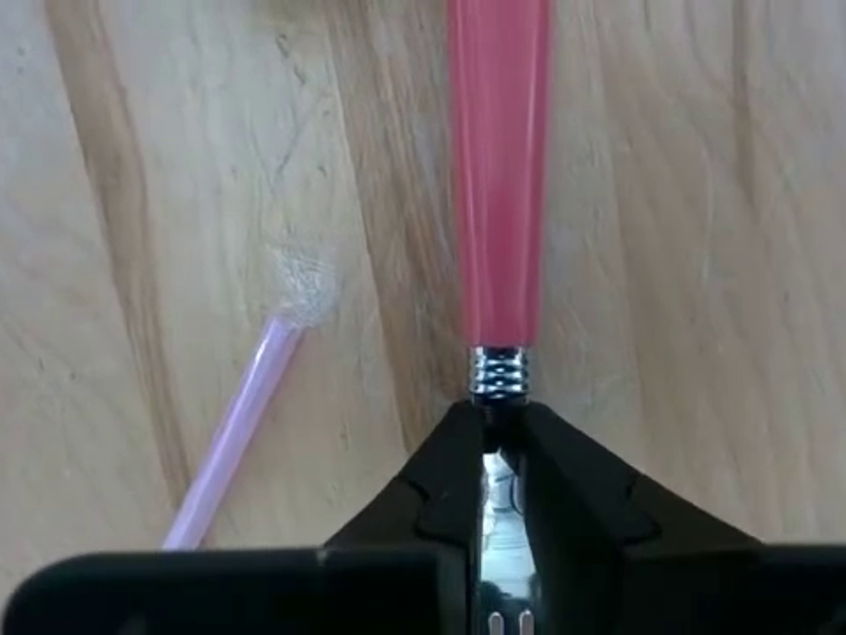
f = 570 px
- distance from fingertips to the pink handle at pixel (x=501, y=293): 0.038 metres
